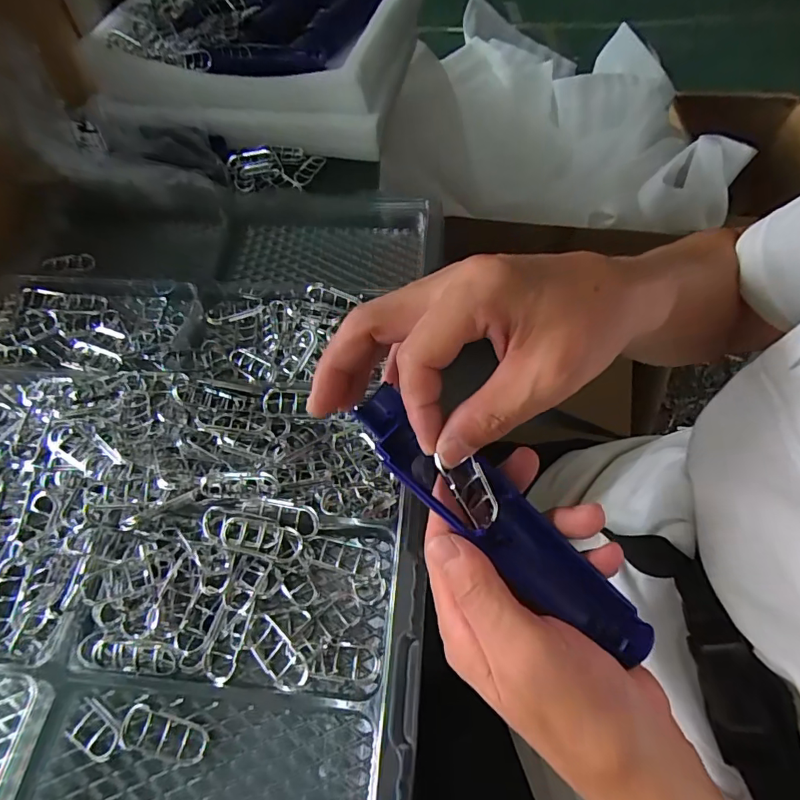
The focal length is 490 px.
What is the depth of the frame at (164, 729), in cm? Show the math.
Opposite edges: (121, 721), (206, 750)
Actual span ≈ 5.2 cm
Span in the image = √((206 - 121)² + (750 - 721)²) = 90 px
Depth = focal length · actual span / span in the image = 490 · 5.2 / 90 = 28.3 cm
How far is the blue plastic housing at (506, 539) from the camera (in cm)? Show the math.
Opposite edges: (371, 393), (640, 663)
Actual span ≈ 18.8 cm
Span in the image = √((640 - 371)² + (663 - 393)²) = 381 px
Depth = focal length · actual span / span in the image = 490 · 18.8 / 381 = 24.2 cm
